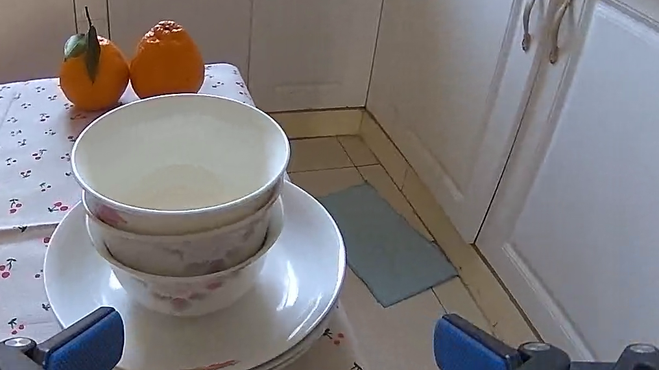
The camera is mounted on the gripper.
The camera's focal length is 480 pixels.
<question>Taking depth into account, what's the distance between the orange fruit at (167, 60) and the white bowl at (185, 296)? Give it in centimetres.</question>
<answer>30.8 cm</answer>
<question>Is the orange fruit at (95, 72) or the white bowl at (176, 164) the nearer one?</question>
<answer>The white bowl</answer>
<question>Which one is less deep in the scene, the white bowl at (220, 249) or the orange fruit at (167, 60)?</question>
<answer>The white bowl</answer>
